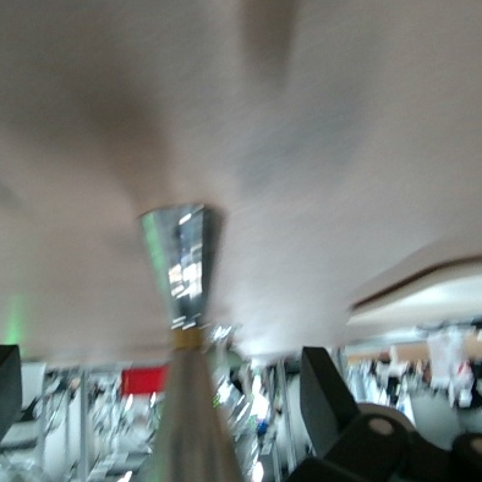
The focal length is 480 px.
The side-to-side move that centers the gripper on the cup at (185, 264) is 8 millimetres right.
The camera's distance to the cup at (185, 264) comes out to 203 millimetres.
To point right at the cup at (185, 264), the image-frame shift for the gripper is up.
